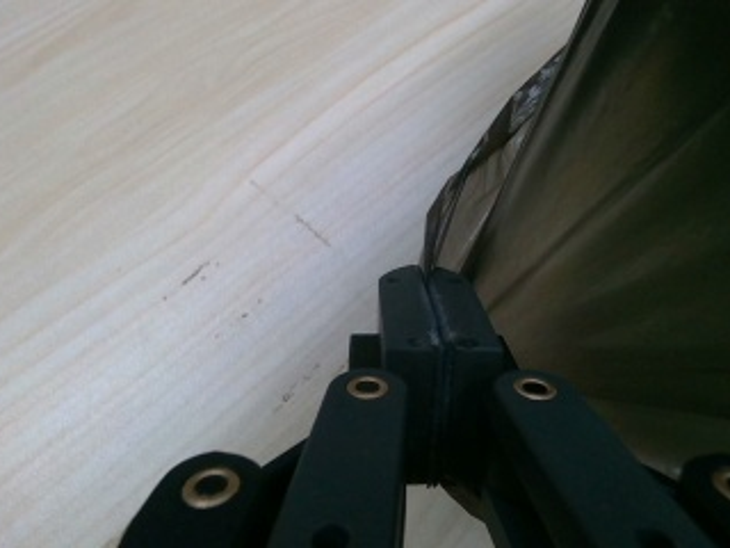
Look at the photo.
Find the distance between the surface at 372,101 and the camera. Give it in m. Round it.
0.23 m.
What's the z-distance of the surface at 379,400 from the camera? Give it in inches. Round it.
3 in.
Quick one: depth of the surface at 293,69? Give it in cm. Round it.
24 cm.
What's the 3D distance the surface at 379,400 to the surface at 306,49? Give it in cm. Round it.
22 cm.
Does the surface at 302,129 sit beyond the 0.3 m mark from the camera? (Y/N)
N.
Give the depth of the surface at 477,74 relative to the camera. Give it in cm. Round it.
23 cm.
